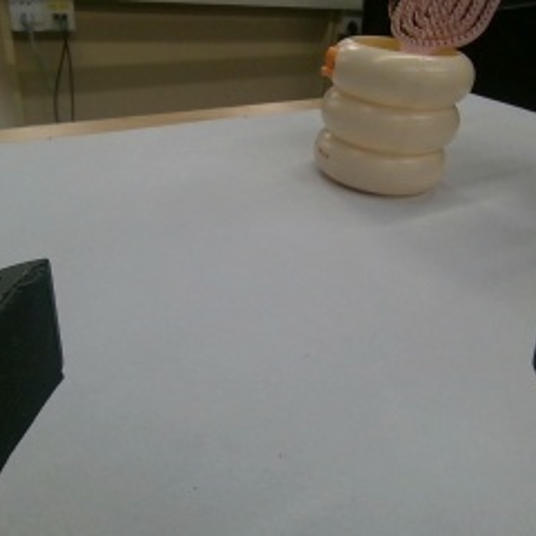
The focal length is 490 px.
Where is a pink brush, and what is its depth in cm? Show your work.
Pixel: (434, 25)
Endpoints: (391, 26), (485, 26)
Size in the image = 485 - 391 = 94 px
Physical size ≈ 6.0 cm
Depth = focal length · physical size / size in the image = 490 · 6.0 / 94 = 31.3 cm
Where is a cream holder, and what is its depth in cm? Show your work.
Pixel: (389, 106)
Endpoints: (377, 193), (402, 53)
Size in the image = √((402 - 377)² + (193 - 53)²) = 142 px
Physical size ≈ 9.6 cm
Depth = focal length · physical size / size in the image = 490 · 9.6 / 142 = 33.1 cm
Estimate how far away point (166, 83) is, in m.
1.610
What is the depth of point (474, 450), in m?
0.180
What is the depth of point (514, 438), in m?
0.186
